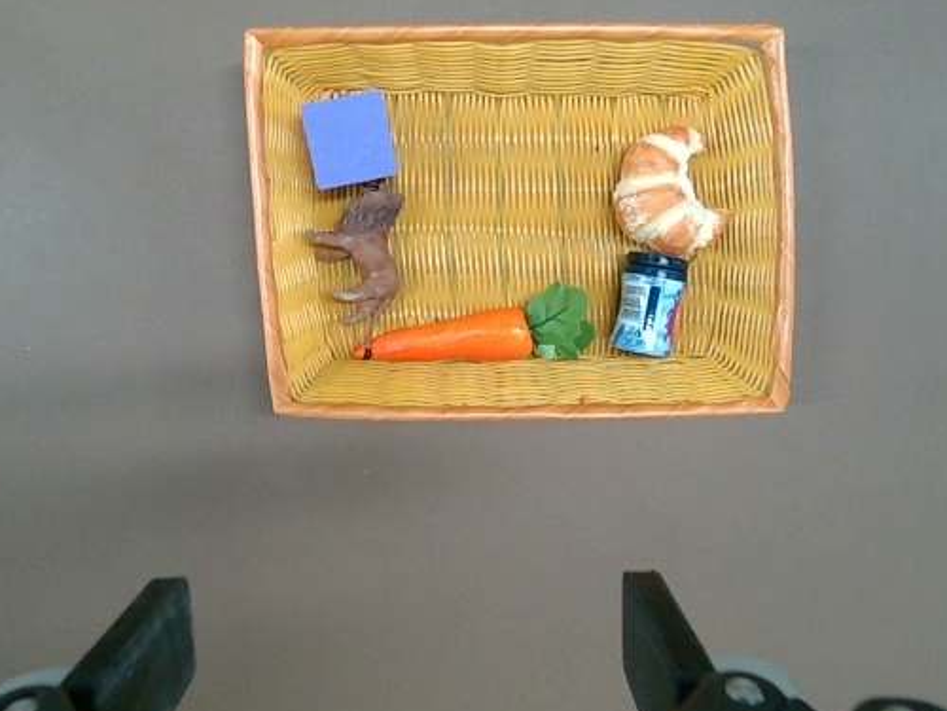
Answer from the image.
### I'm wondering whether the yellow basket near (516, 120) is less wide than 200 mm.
no

